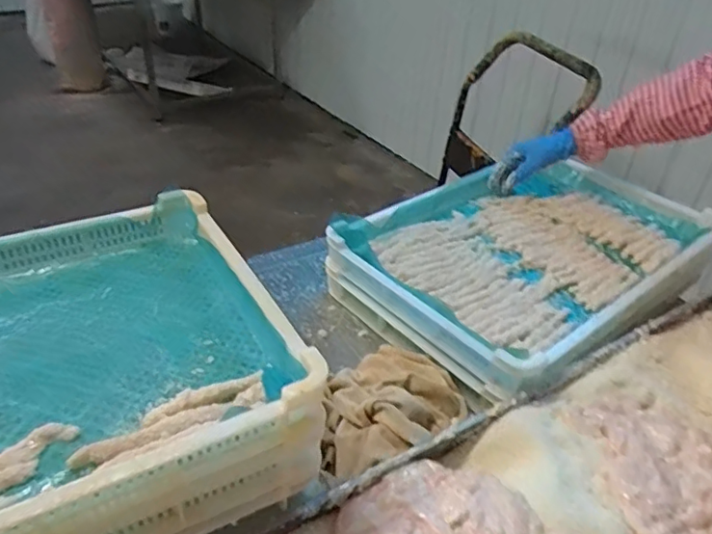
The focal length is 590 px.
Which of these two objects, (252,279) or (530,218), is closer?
(252,279)

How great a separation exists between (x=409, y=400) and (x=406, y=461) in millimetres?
97

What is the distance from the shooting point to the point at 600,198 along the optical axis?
114.8 centimetres

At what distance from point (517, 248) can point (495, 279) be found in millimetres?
112

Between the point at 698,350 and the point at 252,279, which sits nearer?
the point at 252,279

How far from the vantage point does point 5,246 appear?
0.674 metres

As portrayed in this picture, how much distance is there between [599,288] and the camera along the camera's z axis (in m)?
0.920

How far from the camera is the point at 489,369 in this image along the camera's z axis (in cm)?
76.5

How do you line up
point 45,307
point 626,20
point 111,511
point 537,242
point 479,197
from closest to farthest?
point 111,511 < point 45,307 < point 537,242 < point 479,197 < point 626,20

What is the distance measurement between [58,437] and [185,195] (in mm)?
346

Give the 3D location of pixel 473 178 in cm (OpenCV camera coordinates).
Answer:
(22.6, -17.0, 114.4)

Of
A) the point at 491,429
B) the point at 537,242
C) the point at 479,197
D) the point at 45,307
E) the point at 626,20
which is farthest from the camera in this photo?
the point at 626,20

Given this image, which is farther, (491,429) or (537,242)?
(537,242)

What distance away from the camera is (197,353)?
592 mm

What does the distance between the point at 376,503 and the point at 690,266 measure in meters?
0.675

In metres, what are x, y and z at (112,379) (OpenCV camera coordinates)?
(-0.232, 0.107, 0.554)

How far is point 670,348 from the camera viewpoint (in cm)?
82.7

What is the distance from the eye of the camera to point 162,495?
0.477 m

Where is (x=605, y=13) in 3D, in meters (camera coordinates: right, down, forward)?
(0.903, -0.917, 2.162)

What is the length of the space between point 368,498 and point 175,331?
10.44 inches

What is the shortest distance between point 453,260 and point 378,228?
0.446 feet

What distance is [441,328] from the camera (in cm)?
82.6

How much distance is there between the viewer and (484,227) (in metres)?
1.051
